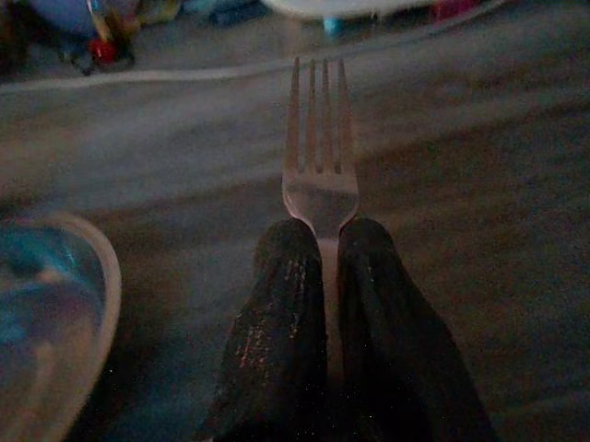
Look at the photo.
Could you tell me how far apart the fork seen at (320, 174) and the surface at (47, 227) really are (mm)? 121 millimetres
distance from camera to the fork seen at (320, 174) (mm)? 127 millimetres
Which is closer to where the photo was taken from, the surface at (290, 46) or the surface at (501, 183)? the surface at (501, 183)
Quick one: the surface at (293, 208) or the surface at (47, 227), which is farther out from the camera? the surface at (47, 227)
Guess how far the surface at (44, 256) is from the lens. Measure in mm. 153 millimetres
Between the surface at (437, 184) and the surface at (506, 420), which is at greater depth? the surface at (437, 184)
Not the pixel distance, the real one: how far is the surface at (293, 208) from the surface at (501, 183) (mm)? 96 millimetres
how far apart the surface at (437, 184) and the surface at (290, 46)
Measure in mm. 201 millimetres
